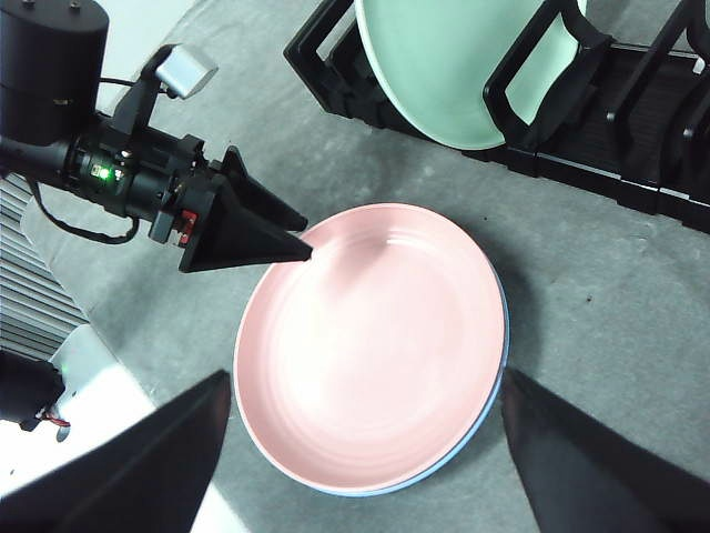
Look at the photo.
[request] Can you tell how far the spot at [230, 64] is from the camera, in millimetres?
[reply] 666 mm
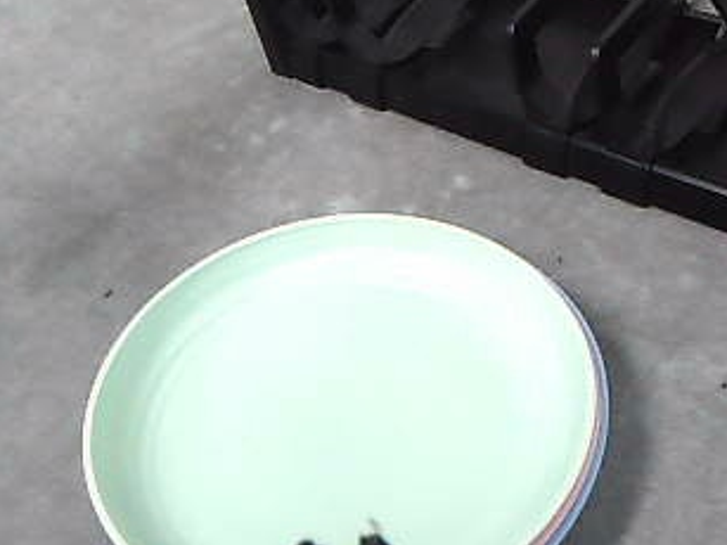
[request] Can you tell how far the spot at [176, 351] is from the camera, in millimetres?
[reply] 471 mm
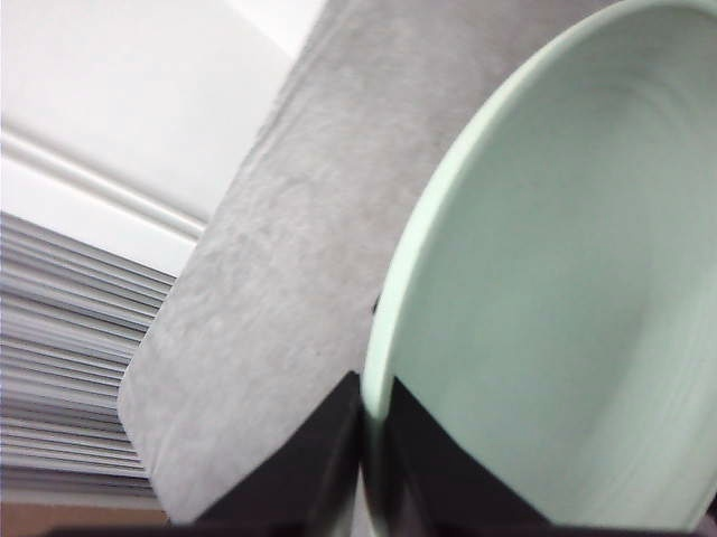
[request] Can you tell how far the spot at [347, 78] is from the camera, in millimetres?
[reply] 650 mm
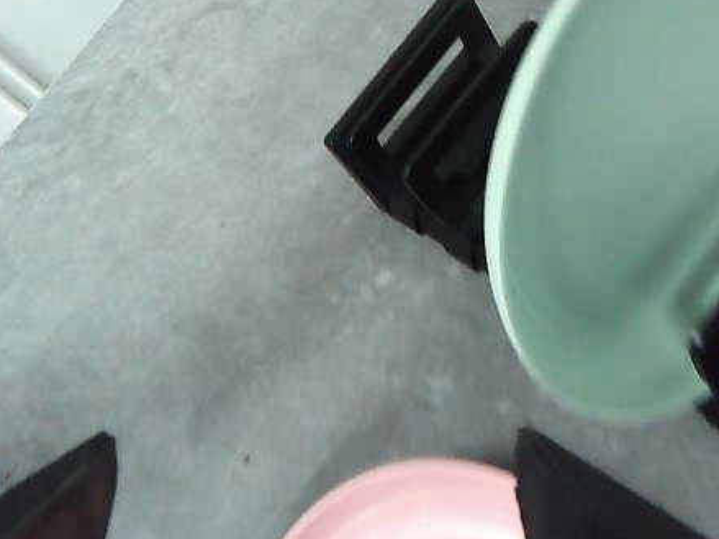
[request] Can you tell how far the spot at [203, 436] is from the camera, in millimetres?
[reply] 464 mm
